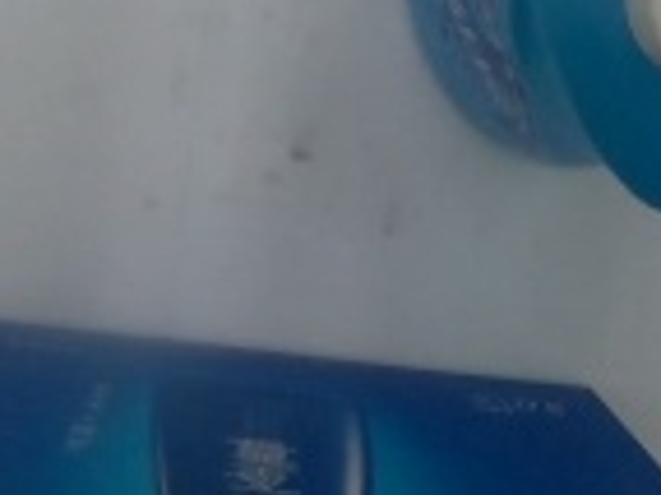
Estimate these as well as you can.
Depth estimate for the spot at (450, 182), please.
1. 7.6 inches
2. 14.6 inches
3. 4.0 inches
2
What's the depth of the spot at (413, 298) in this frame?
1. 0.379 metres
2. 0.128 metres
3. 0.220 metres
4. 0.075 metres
1
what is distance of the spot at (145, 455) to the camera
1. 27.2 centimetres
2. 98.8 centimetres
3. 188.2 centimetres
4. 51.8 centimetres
1
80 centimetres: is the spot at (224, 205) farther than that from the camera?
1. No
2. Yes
1
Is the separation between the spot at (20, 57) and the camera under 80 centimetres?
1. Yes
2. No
1
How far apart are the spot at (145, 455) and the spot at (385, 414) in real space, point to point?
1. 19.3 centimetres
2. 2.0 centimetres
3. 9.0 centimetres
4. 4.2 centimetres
3
